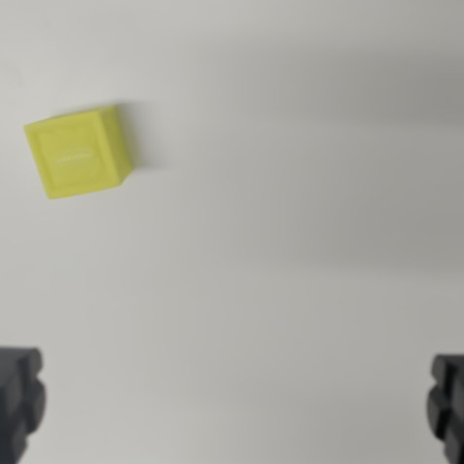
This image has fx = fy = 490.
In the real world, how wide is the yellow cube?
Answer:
0.076m
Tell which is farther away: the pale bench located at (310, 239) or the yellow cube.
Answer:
the pale bench
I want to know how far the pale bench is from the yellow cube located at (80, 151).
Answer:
0.204m
